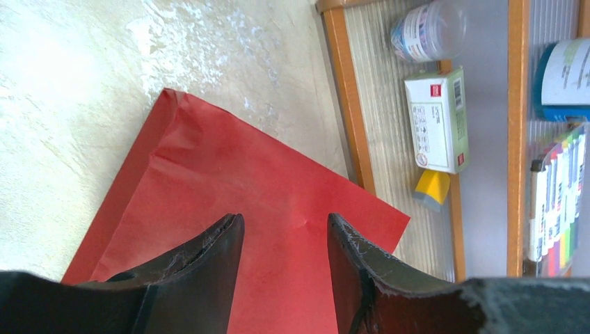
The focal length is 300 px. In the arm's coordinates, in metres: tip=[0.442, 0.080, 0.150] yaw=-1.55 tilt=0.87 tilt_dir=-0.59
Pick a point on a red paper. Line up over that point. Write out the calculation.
Red paper: at (205, 170)
Going straight down, the gripper lands at: (239, 195)
Error right in the picture ≈ -0.021 m
Error up in the picture ≈ 0.018 m
Picture right, in the arm's axes = (cos(yaw), sin(yaw)) = (cos(-1.55), sin(-1.55)) = (0.021, -1.000)
Picture up, in the arm's axes = (-sin(yaw), cos(yaw)) = (1.000, 0.021)
Move = error right × picture right + error up × picture up = -0.021 × (0.021, -1.000) + 0.018 × (1.000, 0.021) = (0.018, 0.021) m
Goal = tip + move = (0.442, 0.080) + (0.018, 0.021) = (0.460, 0.101) m
Length of the move = √(0.018² + 0.021²) = 0.028 m
Lined up to begin with (within 0.02 m)? 0.028 ≥ 0.02, so no
